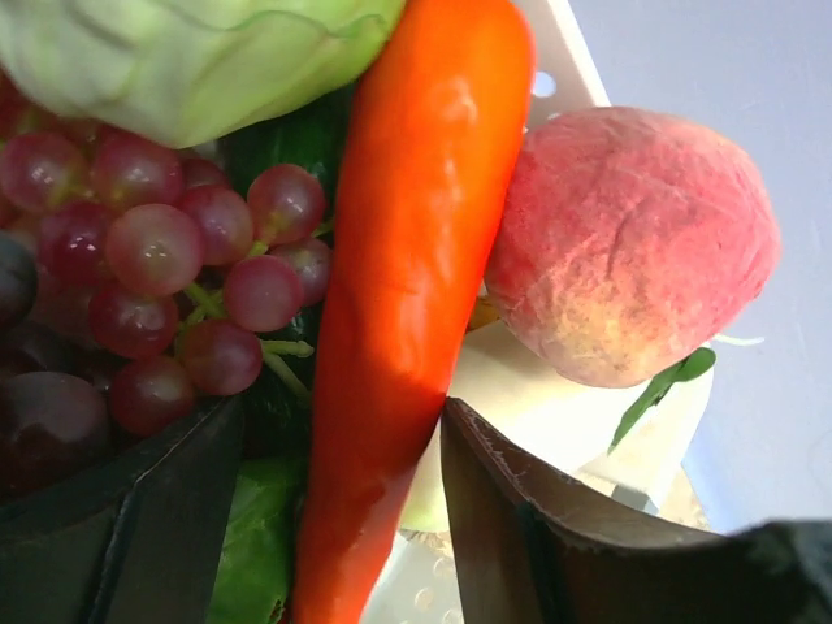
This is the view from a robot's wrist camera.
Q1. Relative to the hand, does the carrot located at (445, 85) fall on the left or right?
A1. right

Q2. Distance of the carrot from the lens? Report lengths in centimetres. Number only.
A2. 10.6

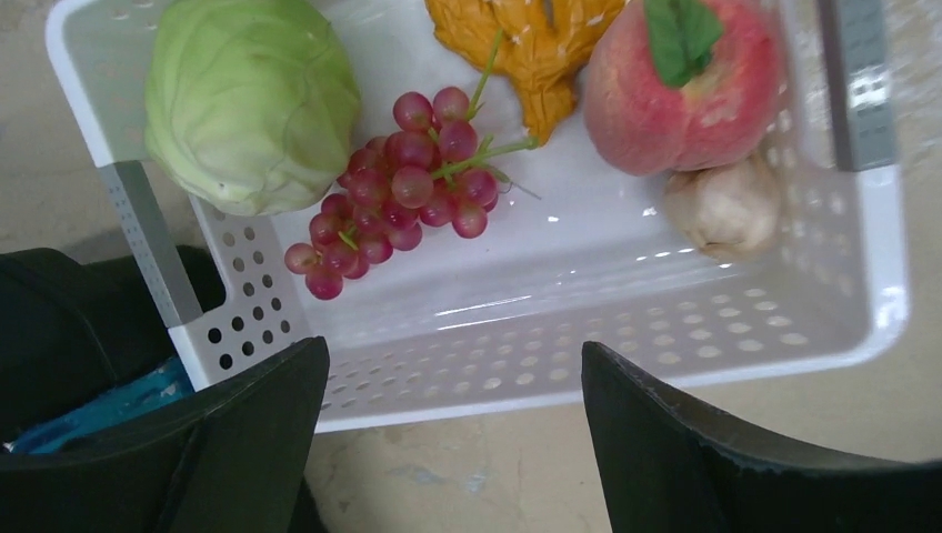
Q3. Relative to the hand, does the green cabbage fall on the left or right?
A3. left

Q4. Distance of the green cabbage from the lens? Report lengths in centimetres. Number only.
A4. 17.6

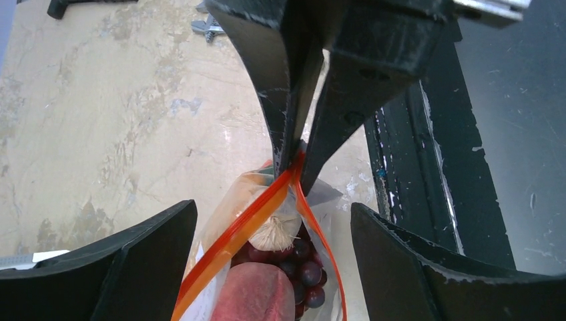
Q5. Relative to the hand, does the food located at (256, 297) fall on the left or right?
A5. left

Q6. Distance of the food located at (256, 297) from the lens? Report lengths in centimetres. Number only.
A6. 19.9

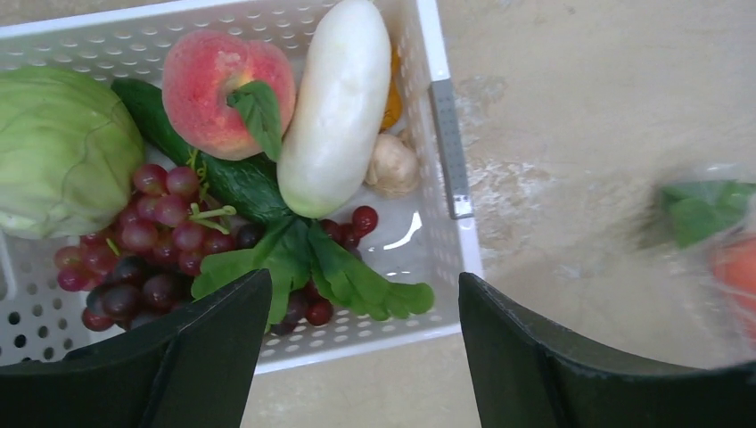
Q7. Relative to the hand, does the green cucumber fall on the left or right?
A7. left

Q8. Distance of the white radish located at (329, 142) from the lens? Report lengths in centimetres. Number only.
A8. 22.0

